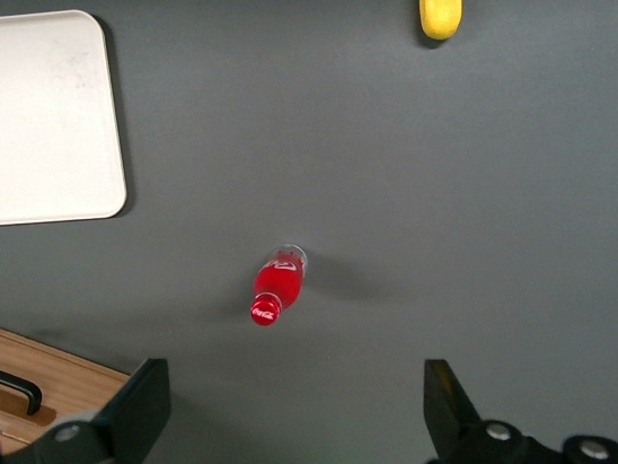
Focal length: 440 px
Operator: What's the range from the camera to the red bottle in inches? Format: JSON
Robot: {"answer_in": 18.4}
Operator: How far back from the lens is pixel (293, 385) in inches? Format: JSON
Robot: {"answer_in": 25.0}
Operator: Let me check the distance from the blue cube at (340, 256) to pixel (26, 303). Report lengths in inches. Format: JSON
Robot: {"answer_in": null}
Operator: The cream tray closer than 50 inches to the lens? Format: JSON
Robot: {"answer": true}
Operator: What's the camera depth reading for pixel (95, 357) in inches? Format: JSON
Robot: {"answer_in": 25.4}
